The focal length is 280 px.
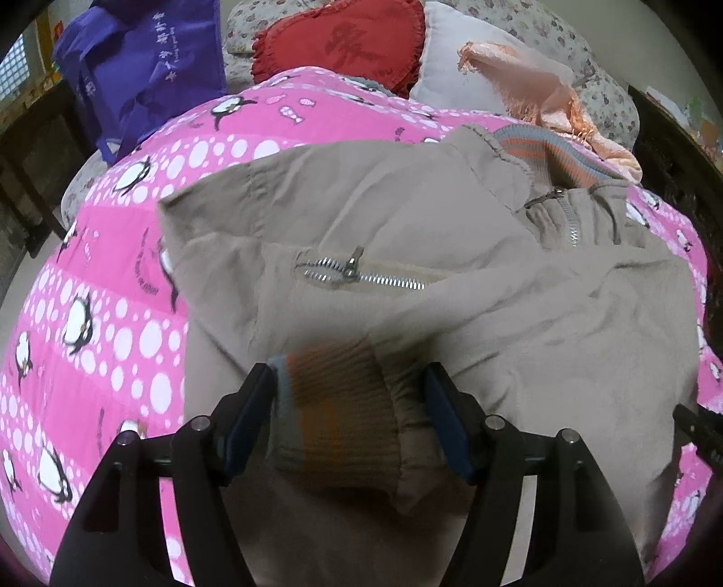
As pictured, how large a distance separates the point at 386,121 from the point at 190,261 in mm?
177

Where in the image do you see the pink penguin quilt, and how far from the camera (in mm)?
(113,280), 153 mm

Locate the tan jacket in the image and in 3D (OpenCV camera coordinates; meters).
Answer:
(406, 217), at (0.029, -0.038, 0.131)

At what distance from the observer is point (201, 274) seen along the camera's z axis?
0.375 feet

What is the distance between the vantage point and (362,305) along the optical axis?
0.12m

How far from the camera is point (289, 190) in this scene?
0.13 metres

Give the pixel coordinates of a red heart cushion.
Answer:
(343, 45)

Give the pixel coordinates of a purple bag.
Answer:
[144,59]

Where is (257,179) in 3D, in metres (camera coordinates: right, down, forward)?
(-0.045, -0.058, 0.126)

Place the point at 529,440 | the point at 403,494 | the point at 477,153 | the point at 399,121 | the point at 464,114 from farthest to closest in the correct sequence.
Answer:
the point at 464,114 > the point at 399,121 > the point at 477,153 > the point at 403,494 > the point at 529,440

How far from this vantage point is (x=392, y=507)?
0.09 meters

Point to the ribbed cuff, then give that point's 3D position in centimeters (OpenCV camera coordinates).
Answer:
(339,416), at (-0.3, 4.7, 10.1)

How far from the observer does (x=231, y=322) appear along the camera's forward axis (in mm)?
116

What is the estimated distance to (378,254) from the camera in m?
0.13

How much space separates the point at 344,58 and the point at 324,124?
0.45m

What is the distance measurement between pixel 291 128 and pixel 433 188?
10.8cm

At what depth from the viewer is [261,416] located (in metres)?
0.09

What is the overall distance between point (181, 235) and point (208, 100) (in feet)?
1.41

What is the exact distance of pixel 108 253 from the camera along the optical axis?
0.526 feet

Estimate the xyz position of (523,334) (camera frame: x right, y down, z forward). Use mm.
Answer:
(81, 18, 108)

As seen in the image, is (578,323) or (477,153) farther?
(477,153)

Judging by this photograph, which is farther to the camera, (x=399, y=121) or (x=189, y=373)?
(x=399, y=121)

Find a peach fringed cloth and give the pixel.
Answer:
(533, 86)
